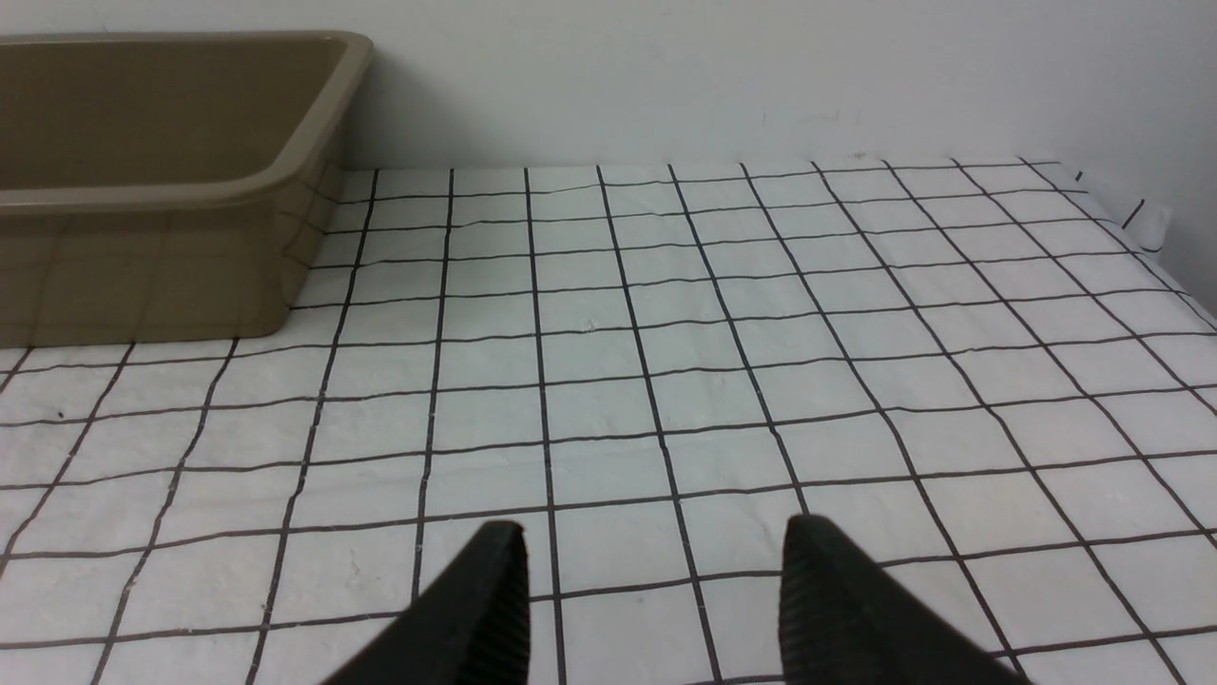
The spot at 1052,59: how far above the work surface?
~2.6 inches.
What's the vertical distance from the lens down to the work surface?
~9.2 inches.
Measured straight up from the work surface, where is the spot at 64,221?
~3.0 inches.
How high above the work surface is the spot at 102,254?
~2.2 inches.
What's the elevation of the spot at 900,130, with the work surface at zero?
~0.8 inches.
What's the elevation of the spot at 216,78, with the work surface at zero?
~2.8 inches.
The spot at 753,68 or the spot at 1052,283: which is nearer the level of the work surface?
The spot at 1052,283.
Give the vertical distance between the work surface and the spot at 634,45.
~3.1 inches.
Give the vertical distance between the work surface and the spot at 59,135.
~1.6 inches.
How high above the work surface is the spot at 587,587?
~0.0 inches.
